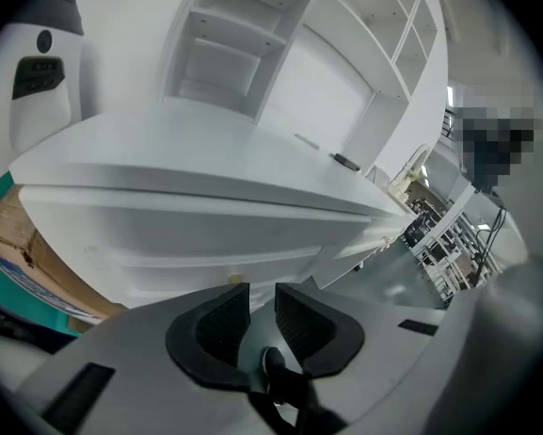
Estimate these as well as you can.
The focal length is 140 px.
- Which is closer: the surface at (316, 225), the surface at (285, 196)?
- The surface at (285, 196), by the look of it.
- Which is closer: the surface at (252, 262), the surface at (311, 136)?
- The surface at (252, 262), by the look of it.
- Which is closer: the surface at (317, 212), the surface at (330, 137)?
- The surface at (317, 212), by the look of it.
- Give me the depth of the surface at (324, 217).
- The camera is 13.6 cm from the surface at (324, 217).
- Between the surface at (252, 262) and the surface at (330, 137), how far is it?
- roughly 89.5 cm
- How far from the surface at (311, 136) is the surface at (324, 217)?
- ~75.3 cm
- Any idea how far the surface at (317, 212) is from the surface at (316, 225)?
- Somewhere around 1.5 cm.
